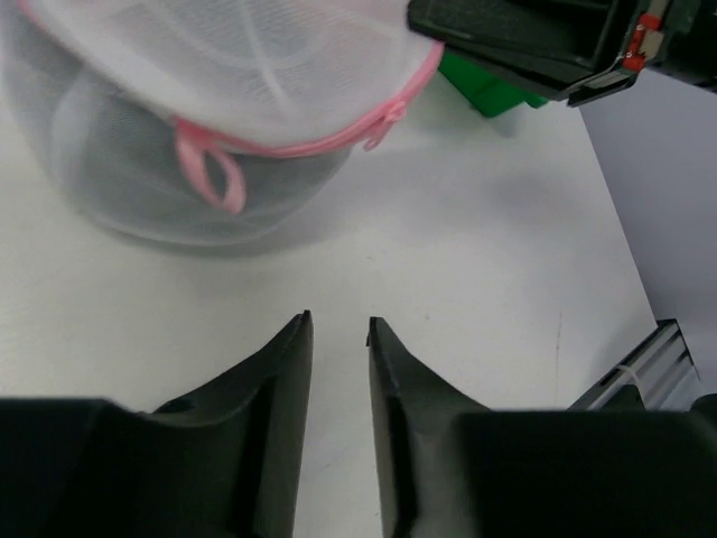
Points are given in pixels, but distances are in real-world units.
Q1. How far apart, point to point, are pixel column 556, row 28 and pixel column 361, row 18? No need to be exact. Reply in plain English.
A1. ~82 mm

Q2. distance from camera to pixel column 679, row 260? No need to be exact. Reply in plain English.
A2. Depth: 584 mm.

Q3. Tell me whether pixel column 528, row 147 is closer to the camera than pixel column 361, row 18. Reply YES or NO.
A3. NO

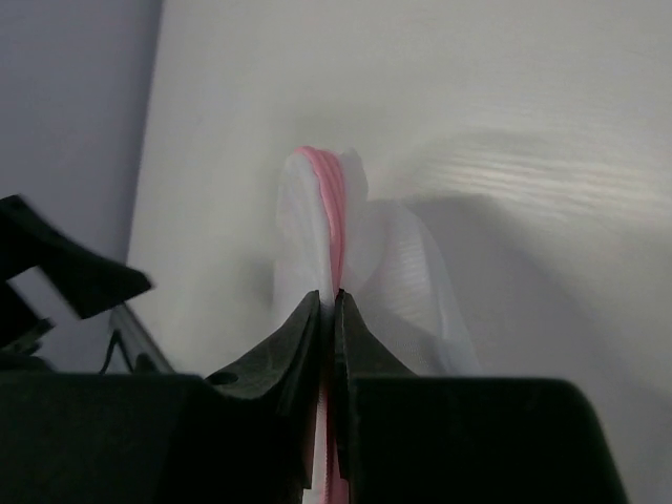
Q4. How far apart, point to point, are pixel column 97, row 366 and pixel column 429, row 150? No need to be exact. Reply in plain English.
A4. ~768 mm

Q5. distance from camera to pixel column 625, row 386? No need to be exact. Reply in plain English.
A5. Depth: 160 mm.

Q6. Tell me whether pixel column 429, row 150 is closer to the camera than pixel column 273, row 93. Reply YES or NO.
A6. YES

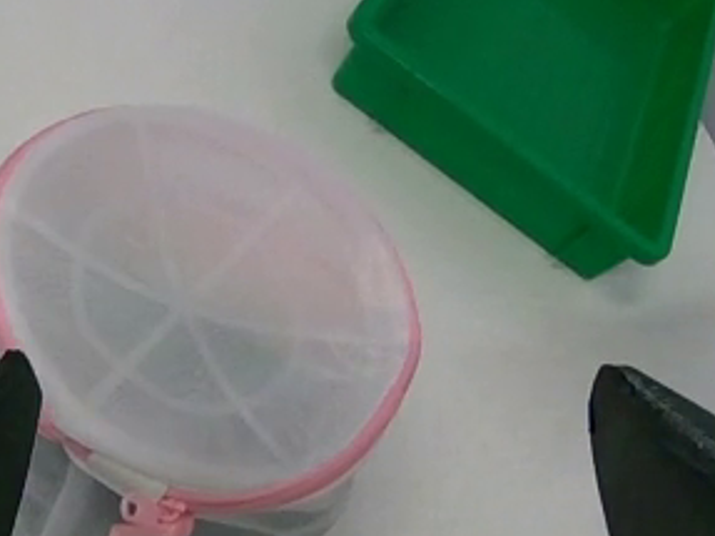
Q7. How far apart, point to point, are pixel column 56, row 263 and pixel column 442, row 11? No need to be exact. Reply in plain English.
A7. ~483 mm

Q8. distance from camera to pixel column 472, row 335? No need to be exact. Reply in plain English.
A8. Depth: 583 mm.

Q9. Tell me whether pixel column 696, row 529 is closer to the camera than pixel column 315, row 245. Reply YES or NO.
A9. YES

